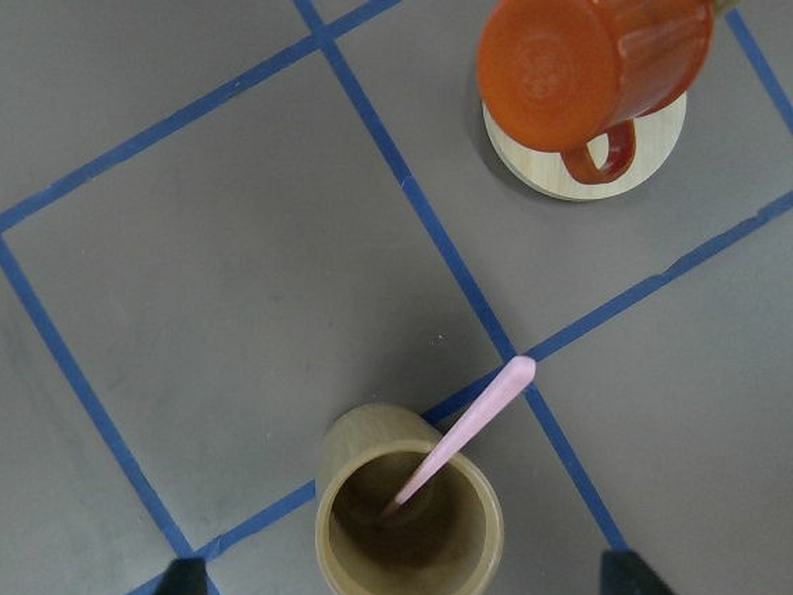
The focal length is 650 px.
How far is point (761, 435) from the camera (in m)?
0.417
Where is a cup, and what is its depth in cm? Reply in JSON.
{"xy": [411, 569], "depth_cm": 32.7}
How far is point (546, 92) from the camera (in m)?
0.257
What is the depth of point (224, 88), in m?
0.397
